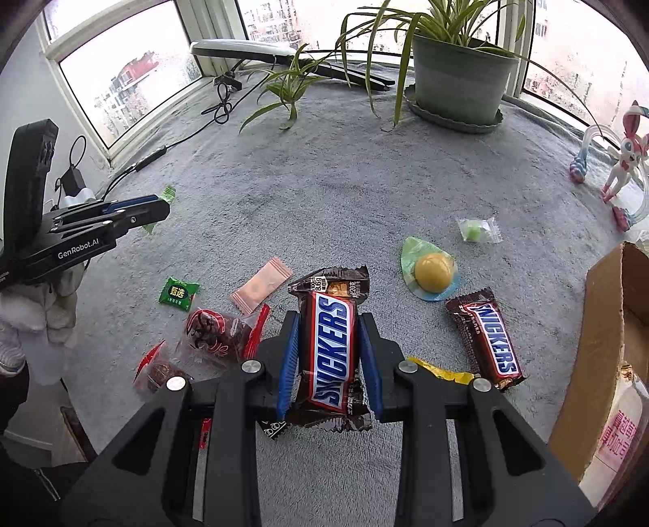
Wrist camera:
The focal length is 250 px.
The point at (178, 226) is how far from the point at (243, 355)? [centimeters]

17.5

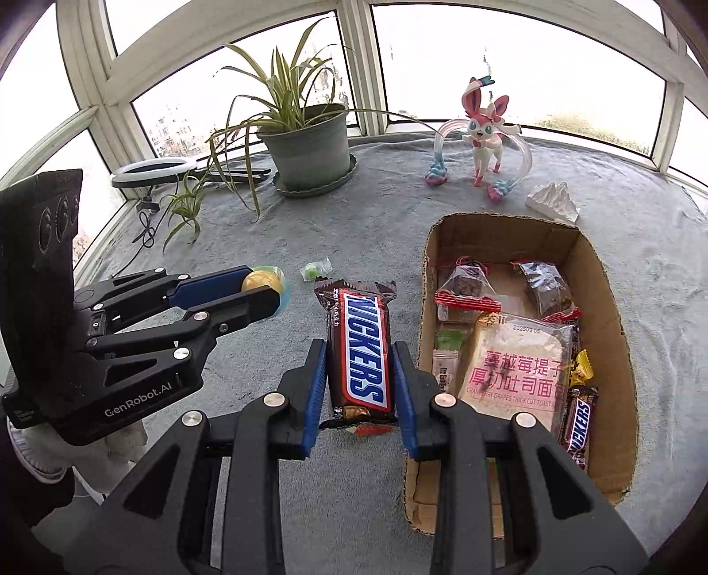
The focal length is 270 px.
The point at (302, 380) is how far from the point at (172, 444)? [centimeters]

5.1

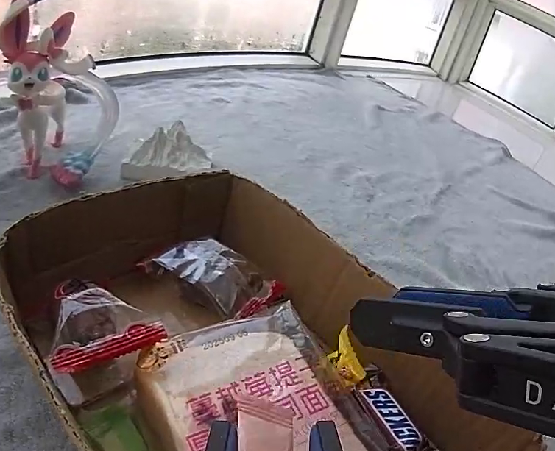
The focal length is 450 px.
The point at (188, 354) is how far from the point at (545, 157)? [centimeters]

112.2

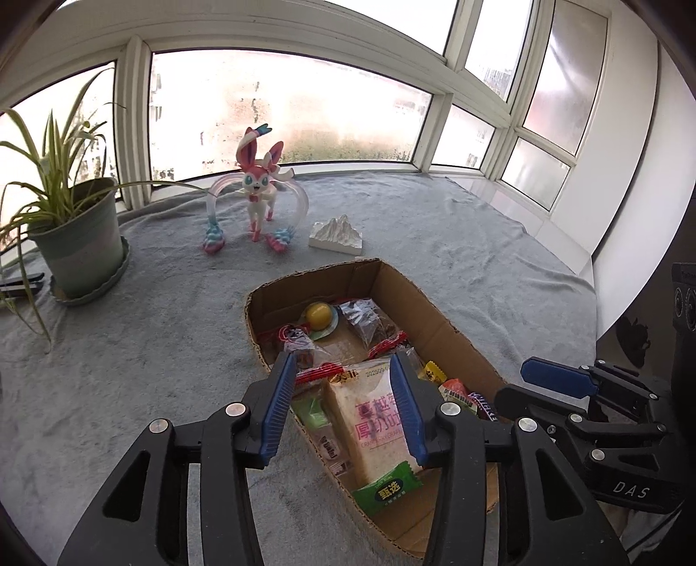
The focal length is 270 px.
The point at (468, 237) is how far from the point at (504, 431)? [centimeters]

57.9

